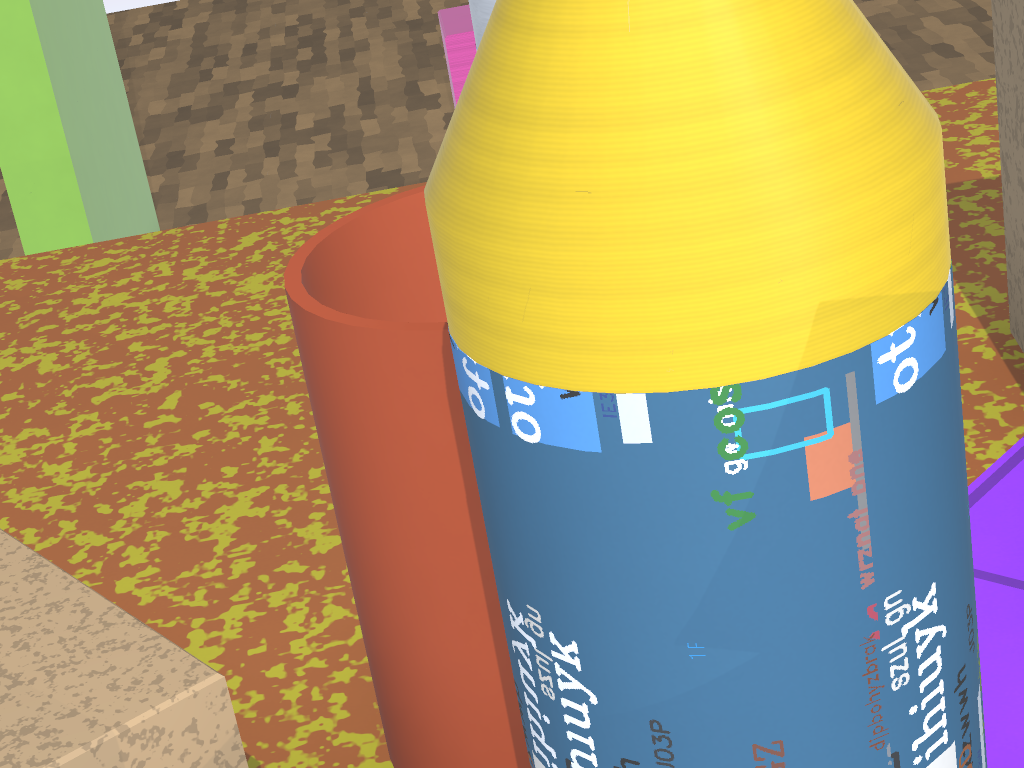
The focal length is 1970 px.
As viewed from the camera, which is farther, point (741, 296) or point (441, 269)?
point (441, 269)

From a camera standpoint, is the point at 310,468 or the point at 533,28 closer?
the point at 533,28

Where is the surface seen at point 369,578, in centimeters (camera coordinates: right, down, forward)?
(-2.5, 3.4, 34.5)

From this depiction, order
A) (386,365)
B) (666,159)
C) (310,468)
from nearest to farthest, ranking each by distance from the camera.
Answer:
(666,159), (386,365), (310,468)

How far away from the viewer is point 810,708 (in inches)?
10.27

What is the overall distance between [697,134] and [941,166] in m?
0.039

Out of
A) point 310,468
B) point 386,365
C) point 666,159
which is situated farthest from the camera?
point 310,468

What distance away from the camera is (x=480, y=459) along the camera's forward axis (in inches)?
10.63

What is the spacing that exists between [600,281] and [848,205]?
3.1 cm

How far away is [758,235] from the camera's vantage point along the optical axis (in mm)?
233

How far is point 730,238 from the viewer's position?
0.764 feet

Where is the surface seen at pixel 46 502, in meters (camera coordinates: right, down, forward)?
(-0.118, 0.030, 0.503)

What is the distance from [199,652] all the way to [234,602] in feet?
0.065

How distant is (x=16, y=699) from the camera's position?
339 mm

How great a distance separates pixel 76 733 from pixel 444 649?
0.206 ft

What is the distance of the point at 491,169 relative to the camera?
24.6 cm

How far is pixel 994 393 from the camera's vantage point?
474 mm

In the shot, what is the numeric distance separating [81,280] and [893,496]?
1.449 feet

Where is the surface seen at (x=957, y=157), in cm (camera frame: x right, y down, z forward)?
(14.1, -7.2, 62.4)

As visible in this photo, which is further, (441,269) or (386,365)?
(386,365)

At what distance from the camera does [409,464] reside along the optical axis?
322mm

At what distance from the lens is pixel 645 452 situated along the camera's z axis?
0.246 metres
